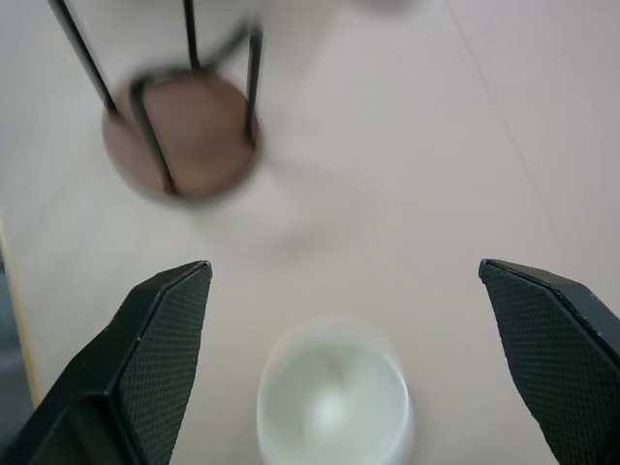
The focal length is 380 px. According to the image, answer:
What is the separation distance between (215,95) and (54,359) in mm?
202

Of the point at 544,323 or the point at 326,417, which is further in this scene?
the point at 326,417

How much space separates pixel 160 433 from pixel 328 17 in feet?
1.147

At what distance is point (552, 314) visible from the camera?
7.3cm

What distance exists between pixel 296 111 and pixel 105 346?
263 mm

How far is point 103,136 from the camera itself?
10.24 inches

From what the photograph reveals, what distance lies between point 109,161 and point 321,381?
20.2 cm

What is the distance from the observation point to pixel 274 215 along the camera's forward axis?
274mm

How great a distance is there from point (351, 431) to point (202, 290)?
18.6 cm

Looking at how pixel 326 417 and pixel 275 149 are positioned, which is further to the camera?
pixel 275 149

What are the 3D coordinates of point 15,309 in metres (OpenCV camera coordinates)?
(-0.171, 0.045, 0.225)

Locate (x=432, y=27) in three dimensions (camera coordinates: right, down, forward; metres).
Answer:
(0.122, -0.197, 0.360)

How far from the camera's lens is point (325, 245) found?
27.5 cm

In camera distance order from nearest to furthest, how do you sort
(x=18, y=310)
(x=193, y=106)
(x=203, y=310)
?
(x=203, y=310), (x=18, y=310), (x=193, y=106)

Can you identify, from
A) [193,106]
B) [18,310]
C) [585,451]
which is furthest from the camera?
[193,106]

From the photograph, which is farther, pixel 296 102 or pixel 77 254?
pixel 296 102

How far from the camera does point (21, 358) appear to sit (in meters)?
0.221

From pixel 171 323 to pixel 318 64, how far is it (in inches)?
11.39

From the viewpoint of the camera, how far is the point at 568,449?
69mm

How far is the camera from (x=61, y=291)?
0.232 metres

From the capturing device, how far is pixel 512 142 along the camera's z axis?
1.129 ft

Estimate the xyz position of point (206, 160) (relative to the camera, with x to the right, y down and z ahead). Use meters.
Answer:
(-0.067, -0.051, 0.264)

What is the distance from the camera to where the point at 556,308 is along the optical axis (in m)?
0.072
